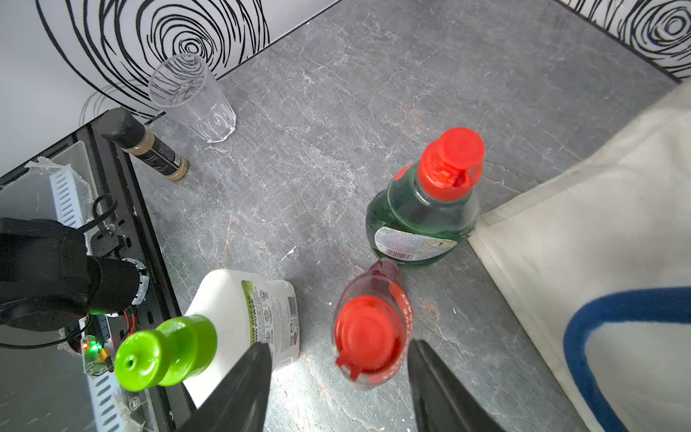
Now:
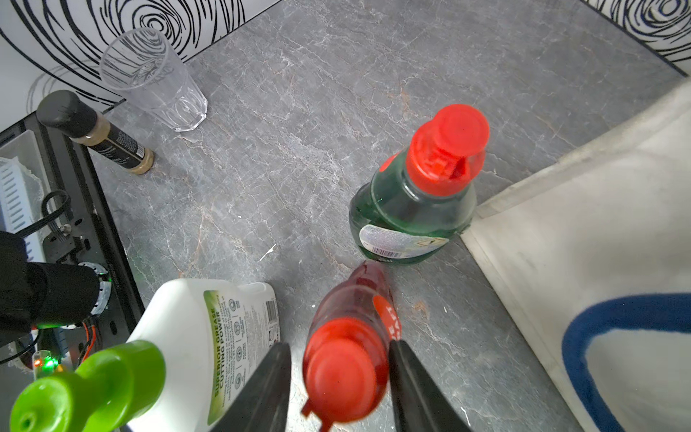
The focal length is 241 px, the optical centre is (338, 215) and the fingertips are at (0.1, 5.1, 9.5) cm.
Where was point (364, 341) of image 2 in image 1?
[385, 311]
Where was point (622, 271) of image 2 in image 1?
[613, 271]
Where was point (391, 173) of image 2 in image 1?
[404, 181]
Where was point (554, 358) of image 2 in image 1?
[559, 359]
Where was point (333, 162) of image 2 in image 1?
[350, 171]
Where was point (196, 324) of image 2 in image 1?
[237, 306]
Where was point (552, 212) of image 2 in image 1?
[552, 219]
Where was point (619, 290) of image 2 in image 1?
[610, 288]
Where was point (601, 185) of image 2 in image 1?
[591, 194]
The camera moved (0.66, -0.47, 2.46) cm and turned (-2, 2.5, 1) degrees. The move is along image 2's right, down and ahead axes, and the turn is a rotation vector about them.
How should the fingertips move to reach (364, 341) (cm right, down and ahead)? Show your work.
In image 1: (385, 311)
Lens distortion: small
Without the rotation = (385, 311) rotated by (2, -2.5, -1) degrees = (375, 300)
Disparity in y = 300 − 341 = -41 px
Pixels from centre = 300 − 215 = 85 px
Depth = (focal length × move down − pixels from centre × move ahead) ÷ disparity = (241 × (-0.47) − 85 × 2.46) ÷ (-41) = (-113.27 − 209.1) ÷ (-41) = -322.37 ÷ (-41) = 7.9 cm
Right of the camera ≈ 0.8 cm
Down from the camera ≈ 3.8 cm
From the fingertips = (right, down, depth) − fingertips = (0.8, 3.8, 7.9) − (0.1, 5.1, 9.5) = (0.7, -1.3, -1.6) cm
Between the fingers? no
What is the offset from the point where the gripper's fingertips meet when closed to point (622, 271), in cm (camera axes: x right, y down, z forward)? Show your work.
In image 1: (613, 271)
Lens distortion: small
Without the rotation = (613, 271) rotated by (2, -2.5, -1) degrees = (589, 255)
Disparity in x = 589 − 622 = -33 px
Pixels from centre = 589 − 338 = 251 px
Depth = (focal length × move right − pixels from centre × move ahead) ÷ disparity = (241 × 0.66 − 251 × 2.46) ÷ (-33) = (159.06 − 617.46) ÷ (-33) = -458.4 ÷ (-33) = 13.9 cm
Right of the camera = (x − centre x) × depth ÷ focal length = (622 − 338) × 13.9 ÷ 241 = 16.4 cm
Down from the camera = (y − centre y) × depth ÷ focal length = (271 − 215) × 13.9 ÷ 241 = 3.2 cm
From the fingertips = (right, down, depth) − fingertips = (16.4, 3.2, 13.9) − (0.1, 5.1, 9.5) = (16.3, -1.9, 4.4) cm
Between the fingers? no
